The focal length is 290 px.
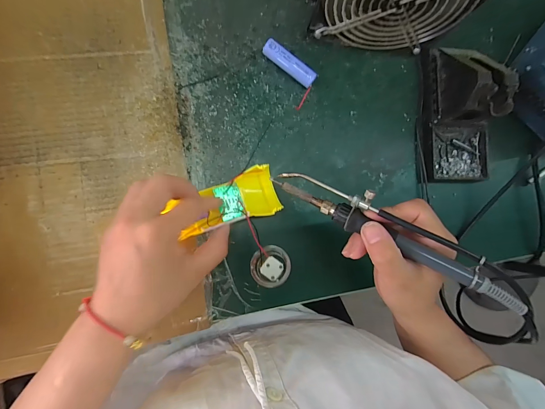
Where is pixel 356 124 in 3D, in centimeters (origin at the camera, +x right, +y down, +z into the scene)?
(9.8, -9.4, 34.2)

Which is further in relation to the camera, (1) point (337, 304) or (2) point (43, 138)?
(1) point (337, 304)

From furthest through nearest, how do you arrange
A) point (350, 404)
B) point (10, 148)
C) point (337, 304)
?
point (337, 304), point (10, 148), point (350, 404)

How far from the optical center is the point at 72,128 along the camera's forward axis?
0.291m

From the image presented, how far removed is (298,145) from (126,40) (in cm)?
20.9

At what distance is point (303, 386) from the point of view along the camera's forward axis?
223mm

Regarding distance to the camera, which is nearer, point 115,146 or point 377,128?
point 115,146

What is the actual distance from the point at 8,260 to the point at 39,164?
0.317 ft

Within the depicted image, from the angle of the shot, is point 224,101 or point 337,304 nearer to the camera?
point 224,101

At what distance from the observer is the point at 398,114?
34.6 centimetres

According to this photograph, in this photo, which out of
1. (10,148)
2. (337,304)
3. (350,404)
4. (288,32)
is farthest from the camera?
(337,304)

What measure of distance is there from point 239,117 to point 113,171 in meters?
0.144

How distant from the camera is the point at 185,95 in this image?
1.029ft

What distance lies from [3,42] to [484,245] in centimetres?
62.6

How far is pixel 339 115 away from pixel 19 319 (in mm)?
391

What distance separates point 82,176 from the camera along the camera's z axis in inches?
11.54

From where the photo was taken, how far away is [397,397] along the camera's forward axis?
215 mm

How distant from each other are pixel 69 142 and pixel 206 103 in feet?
0.464

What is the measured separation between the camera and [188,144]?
0.313 metres

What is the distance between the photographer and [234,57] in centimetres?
32.3

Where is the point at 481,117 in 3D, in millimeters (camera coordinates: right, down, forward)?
(238, -99, 332)

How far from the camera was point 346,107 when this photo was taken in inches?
13.42

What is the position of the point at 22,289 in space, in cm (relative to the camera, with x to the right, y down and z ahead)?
(-24.2, 8.2, 28.3)
